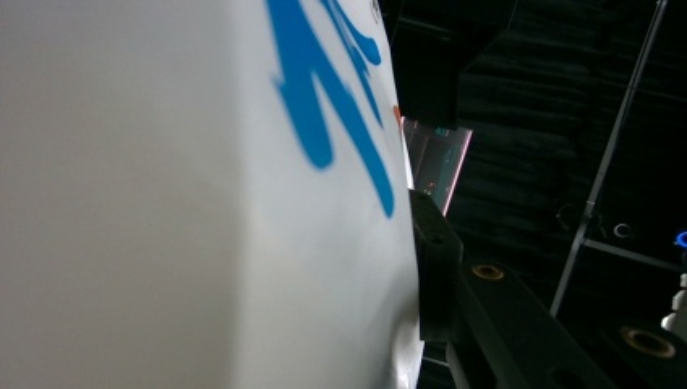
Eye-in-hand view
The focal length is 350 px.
Tell me the distance from the viewpoint to the point at (439, 174). [meters] Just the number.
2.08
Tell me the distance from the camera to the point at (465, 177). [meters] Just the number.
2.30
Tell me how far into the scene the point at (540, 91) sits, measured from the camera. [meters] Just the number.
2.21
